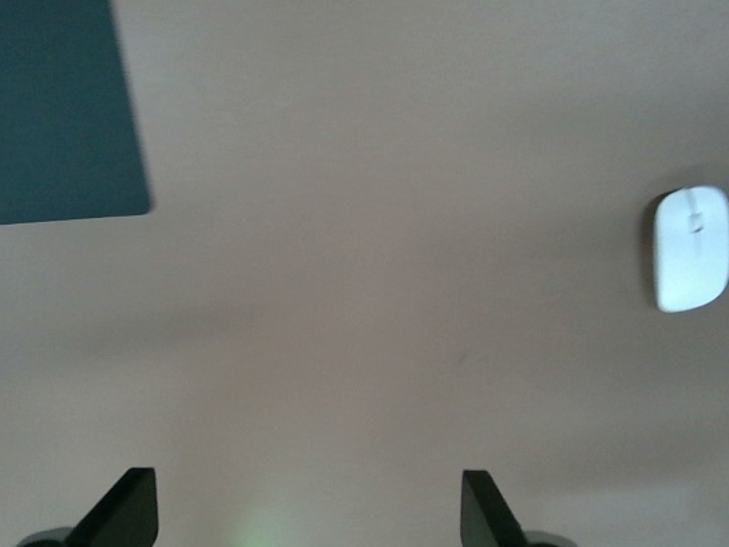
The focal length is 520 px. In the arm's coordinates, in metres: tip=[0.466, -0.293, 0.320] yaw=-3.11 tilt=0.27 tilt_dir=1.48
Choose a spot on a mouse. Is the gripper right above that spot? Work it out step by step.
Mouse: at (692, 248)
Going straight down, the gripper lands at: (340, 246)
Error right in the picture ≈ 0.295 m
Error up in the picture ≈ 0.003 m
Picture right, in the arm's axes = (cos(yaw), sin(yaw)) = (cos(-3.11), sin(-3.11)) = (-1.000, -0.032)
Picture up, in the arm's axes = (-sin(yaw), cos(yaw)) = (0.032, -1.000)
Move = error right * picture right + error up * picture up = 0.295 * (-1.000, -0.032) + 0.003 * (0.032, -1.000) = (-0.295, -0.012) m
New position = tip + move = (0.466, -0.293) + (-0.295, -0.012) = (0.171, -0.305) m
Distance to move = sqrt((-0.295)^2 + (-0.012)^2) = 0.295 m
Lined up (within 0.02 m)? 0.295 >= 0.02, so no
